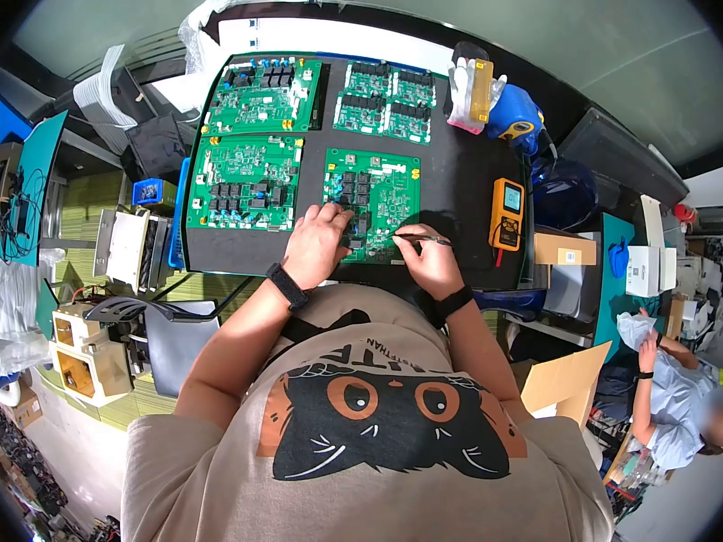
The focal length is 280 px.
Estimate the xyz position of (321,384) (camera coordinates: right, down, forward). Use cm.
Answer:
(-3.1, 8.8, 20.3)

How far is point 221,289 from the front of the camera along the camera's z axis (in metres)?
1.20

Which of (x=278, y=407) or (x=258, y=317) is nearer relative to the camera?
(x=278, y=407)

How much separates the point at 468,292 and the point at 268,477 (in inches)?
14.11

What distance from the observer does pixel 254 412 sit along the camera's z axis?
7.30 inches

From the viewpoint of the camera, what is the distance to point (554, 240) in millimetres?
631

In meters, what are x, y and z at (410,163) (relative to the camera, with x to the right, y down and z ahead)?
(0.091, -0.200, 0.483)

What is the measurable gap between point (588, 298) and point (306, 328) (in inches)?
48.43

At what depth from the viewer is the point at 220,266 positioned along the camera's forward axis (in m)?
0.45

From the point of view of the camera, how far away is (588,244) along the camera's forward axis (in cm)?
66.2

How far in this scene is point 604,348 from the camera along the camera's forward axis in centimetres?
57.3

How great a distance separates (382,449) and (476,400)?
92mm

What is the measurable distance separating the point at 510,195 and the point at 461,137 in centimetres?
15.8

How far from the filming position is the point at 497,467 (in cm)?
15.0

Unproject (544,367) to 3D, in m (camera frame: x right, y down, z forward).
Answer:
(0.444, 0.234, 0.539)

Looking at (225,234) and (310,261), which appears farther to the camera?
(225,234)

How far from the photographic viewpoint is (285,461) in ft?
0.48

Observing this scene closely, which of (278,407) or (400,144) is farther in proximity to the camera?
(400,144)

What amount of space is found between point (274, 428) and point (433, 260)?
0.991 ft

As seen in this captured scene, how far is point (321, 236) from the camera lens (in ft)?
1.22

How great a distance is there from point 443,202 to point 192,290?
1.25 m

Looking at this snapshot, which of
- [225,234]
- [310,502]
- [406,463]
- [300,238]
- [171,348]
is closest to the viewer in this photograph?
[310,502]

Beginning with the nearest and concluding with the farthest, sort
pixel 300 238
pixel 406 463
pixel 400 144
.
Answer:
1. pixel 406 463
2. pixel 300 238
3. pixel 400 144
